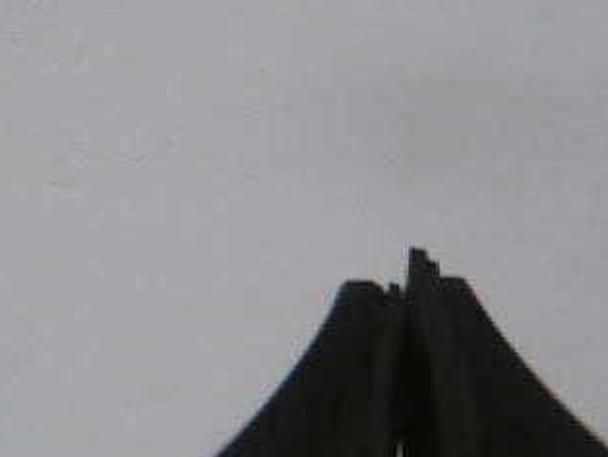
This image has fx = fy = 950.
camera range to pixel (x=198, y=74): 15.5 in
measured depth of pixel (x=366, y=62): 15.6 in
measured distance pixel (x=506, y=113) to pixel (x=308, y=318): 4.7 in
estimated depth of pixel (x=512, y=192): 14.3 in
